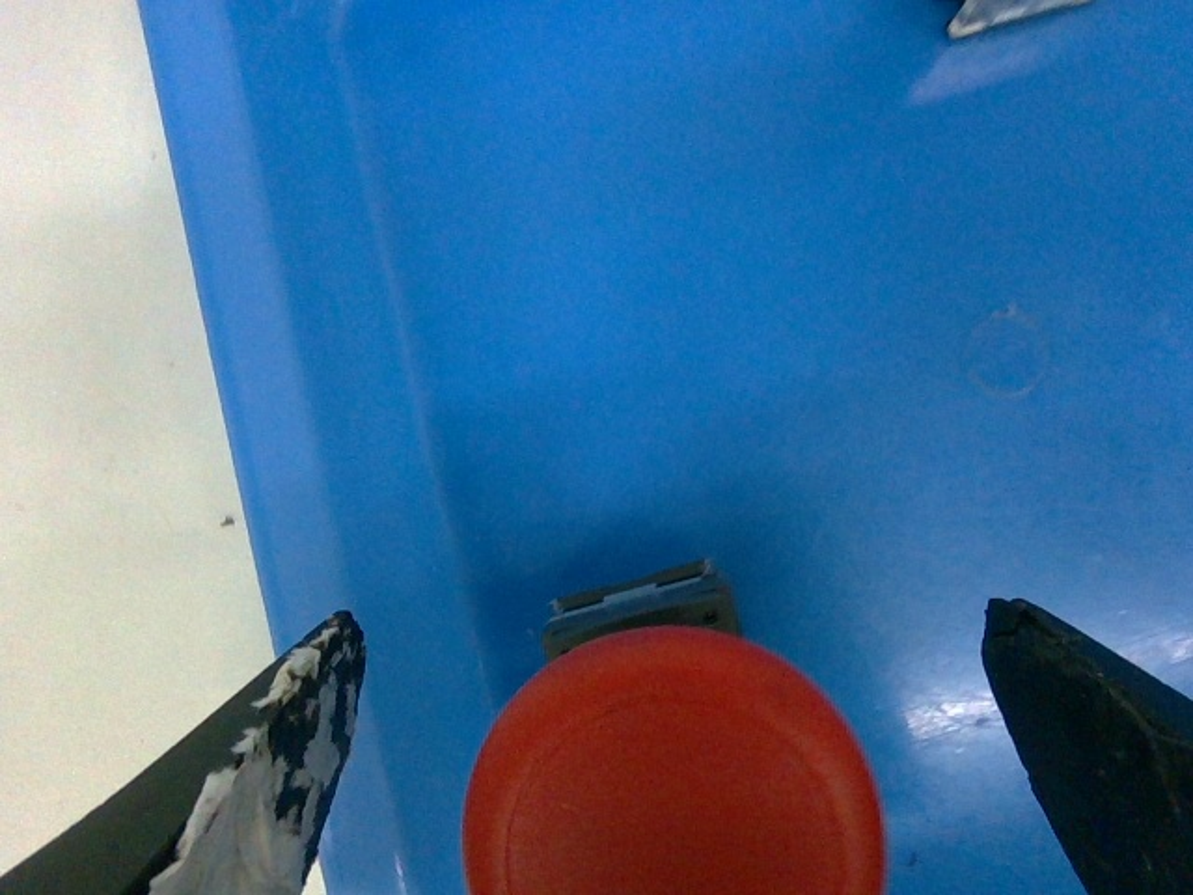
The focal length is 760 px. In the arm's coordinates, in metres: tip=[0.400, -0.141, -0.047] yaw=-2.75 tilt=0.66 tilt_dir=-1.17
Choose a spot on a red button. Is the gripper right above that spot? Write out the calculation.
Red button: pixel (675, 767)
Going straight down, the gripper lands at: (680, 636)
Offset right in the image ≈ -0.003 m
Offset up in the image ≈ -0.009 m
Image right, in the arm's axes = (cos(yaw), sin(yaw)) = (cos(-2.75), sin(-2.75)) = (-0.924, -0.382)
Image up, in the arm's axes = (-sin(yaw), cos(yaw)) = (0.382, -0.924)
Move = offset right * image right + offset up * image up = -0.003 * (-0.924, -0.382) + (-0.009) * (0.382, -0.924) = (-0.001, 0.009) m
Target = tip + move = (0.400, -0.141) + (-0.001, 0.009) = (0.399, -0.132) m
Distance to move = sqrt((-0.001)^2 + 0.009^2) = 0.009 m
Lined up (within 0.02 m)? 0.009 < 0.02, so yes
